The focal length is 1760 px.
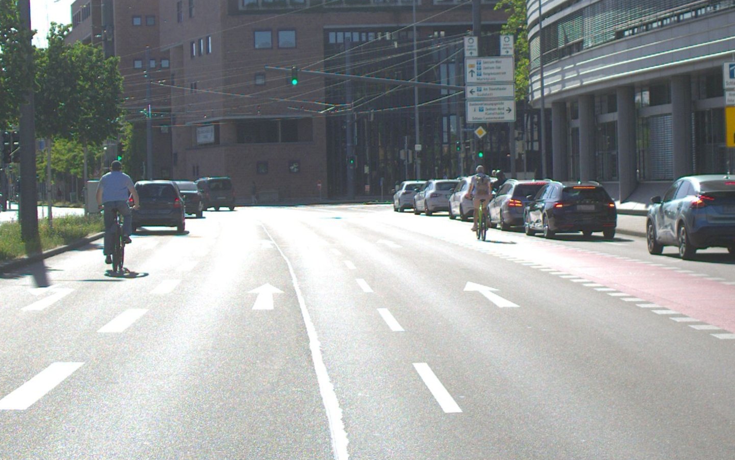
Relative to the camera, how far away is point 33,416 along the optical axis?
11.4m

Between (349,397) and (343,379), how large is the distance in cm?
110

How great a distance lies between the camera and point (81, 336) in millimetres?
17112

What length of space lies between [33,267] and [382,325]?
12.0 metres

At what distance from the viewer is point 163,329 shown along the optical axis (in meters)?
17.7

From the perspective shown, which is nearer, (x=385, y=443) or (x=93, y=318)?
(x=385, y=443)

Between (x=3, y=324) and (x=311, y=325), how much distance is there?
3.20 meters

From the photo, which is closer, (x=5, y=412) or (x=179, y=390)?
(x=5, y=412)

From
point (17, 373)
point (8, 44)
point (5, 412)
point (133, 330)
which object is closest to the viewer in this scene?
point (5, 412)

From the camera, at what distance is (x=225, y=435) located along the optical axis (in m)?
10.8

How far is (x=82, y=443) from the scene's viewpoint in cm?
1031

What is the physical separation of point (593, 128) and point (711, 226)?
40.0m

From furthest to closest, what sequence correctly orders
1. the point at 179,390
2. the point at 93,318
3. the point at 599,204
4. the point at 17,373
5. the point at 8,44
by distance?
the point at 599,204 → the point at 8,44 → the point at 93,318 → the point at 17,373 → the point at 179,390

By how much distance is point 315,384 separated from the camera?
13.2 meters

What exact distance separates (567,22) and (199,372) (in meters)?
57.7

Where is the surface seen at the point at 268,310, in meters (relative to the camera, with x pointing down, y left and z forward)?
(0.91, 1.12, 20.03)

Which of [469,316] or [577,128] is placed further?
[577,128]

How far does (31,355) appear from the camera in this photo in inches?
598

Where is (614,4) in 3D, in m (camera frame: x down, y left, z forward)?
(-7.73, -8.51, 60.63)

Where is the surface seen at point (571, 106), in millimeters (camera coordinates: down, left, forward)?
(-5004, -8323, 71752)

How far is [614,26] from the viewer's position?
2385 inches

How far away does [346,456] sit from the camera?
9.86 metres

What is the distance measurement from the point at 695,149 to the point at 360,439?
44941 mm
